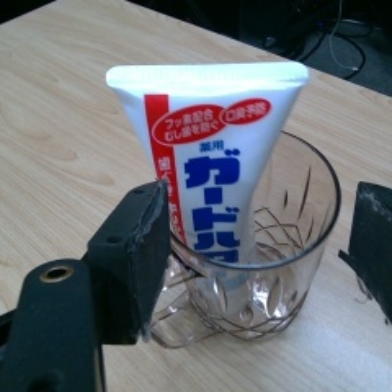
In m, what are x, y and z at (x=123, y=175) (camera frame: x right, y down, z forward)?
(-0.059, -0.017, 0.300)

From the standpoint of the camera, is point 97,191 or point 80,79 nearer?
point 97,191

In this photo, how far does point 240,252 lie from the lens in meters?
0.151

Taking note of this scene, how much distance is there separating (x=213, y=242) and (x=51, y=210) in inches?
7.25

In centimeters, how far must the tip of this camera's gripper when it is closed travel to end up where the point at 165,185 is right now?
3.3

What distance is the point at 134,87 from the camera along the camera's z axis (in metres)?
0.109

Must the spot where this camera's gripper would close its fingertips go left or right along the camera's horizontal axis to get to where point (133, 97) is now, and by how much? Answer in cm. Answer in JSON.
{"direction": "left", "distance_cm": 3.9}

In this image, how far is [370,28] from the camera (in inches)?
63.58

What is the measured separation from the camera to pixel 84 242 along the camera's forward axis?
0.262 m

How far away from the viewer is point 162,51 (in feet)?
1.373

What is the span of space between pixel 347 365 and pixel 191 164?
0.151 m

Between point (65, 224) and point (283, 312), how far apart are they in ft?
0.577

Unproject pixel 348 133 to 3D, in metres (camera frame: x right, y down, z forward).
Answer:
(0.135, -0.056, 0.302)

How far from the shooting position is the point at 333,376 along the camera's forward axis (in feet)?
0.612

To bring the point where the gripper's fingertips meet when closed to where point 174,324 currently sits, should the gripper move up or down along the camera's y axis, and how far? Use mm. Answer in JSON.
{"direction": "down", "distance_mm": 71}

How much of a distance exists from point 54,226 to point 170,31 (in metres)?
0.294

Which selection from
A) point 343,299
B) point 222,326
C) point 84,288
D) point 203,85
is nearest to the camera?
point 84,288

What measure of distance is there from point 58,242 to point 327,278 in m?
0.189

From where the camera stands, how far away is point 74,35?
464mm

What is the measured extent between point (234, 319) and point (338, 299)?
79mm

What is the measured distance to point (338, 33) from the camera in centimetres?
161.8

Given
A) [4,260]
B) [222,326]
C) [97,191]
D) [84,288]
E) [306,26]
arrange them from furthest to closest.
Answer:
[306,26] → [97,191] → [4,260] → [222,326] → [84,288]

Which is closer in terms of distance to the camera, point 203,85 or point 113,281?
point 113,281

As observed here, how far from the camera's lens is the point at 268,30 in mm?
1510

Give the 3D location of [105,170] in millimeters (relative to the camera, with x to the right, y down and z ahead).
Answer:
(-75, -21, 306)

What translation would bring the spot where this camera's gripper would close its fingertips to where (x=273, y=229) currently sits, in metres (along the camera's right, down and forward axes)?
(0.029, 0.015, 0.108)

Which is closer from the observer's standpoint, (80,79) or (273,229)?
(273,229)
